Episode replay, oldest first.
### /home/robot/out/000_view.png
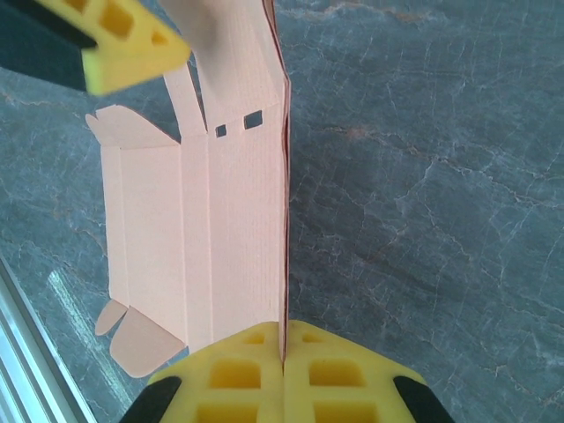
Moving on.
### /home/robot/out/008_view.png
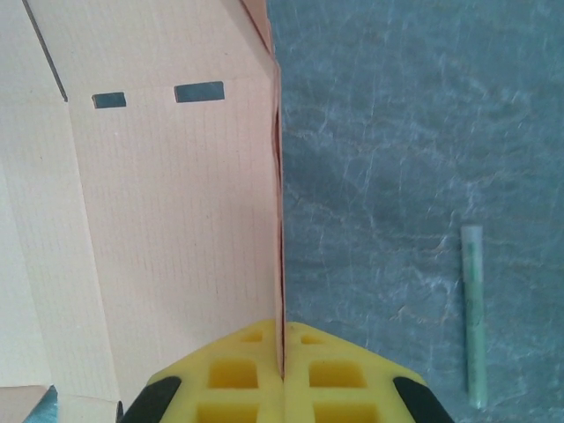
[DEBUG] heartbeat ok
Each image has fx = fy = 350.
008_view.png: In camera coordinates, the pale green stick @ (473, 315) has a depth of 9.0 inches.
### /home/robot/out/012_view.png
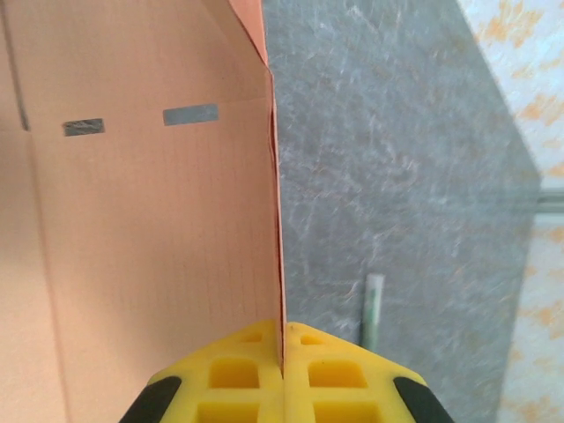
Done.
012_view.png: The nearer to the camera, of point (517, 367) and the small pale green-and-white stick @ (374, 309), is the small pale green-and-white stick @ (374, 309).
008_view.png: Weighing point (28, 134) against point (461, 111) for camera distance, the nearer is point (28, 134).
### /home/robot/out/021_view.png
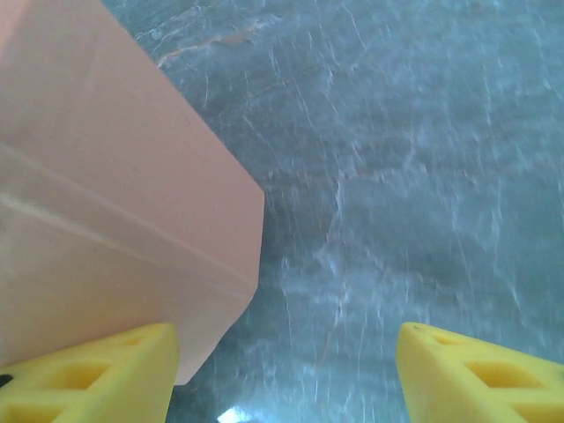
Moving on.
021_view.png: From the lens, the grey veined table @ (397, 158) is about 6.6 inches away.
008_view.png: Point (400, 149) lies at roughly 9.6 inches from the camera.
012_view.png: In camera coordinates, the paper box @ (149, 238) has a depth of 6.1 inches.
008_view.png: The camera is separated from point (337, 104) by 9.5 inches.
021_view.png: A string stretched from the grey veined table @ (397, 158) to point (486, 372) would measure 4.4 inches.
